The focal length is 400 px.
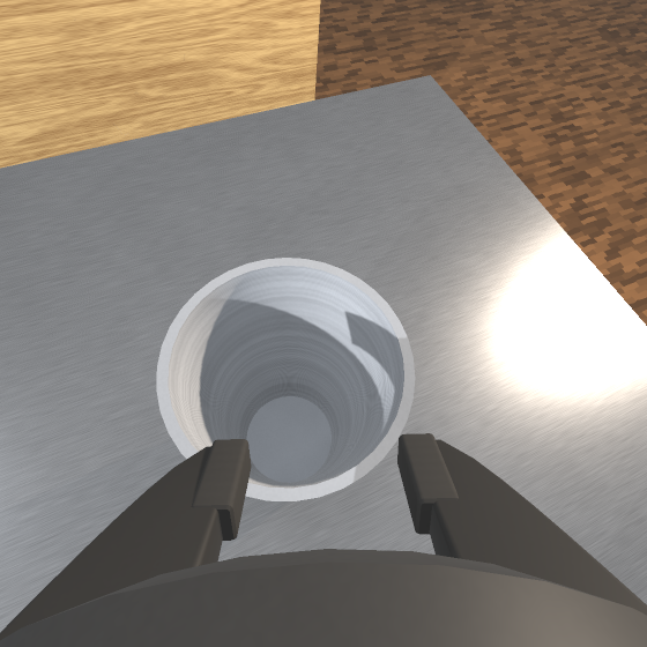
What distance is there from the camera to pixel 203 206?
0.900 feet

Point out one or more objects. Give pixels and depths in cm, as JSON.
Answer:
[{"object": "cup", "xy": [288, 374], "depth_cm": 19.2}]

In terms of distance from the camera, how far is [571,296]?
0.865 ft

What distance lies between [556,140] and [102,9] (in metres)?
1.395

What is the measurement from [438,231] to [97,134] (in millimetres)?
508

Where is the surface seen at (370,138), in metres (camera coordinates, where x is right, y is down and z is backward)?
(0.037, -0.147, -0.318)

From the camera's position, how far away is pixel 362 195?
29.0cm

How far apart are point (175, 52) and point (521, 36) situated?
67.19 inches

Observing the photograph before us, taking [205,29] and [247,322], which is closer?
[247,322]

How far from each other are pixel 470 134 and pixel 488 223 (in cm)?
9.4

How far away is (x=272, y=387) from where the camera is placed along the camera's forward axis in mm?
200

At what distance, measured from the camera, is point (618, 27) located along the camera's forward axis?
171.4 centimetres

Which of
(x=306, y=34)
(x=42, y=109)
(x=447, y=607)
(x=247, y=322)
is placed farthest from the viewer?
(x=306, y=34)

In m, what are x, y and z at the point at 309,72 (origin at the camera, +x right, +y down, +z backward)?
(-0.022, -0.374, -0.597)

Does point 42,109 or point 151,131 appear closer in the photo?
point 42,109

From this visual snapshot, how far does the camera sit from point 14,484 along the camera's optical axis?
190mm

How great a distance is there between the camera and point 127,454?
0.200m

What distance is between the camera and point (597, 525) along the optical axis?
0.661 feet
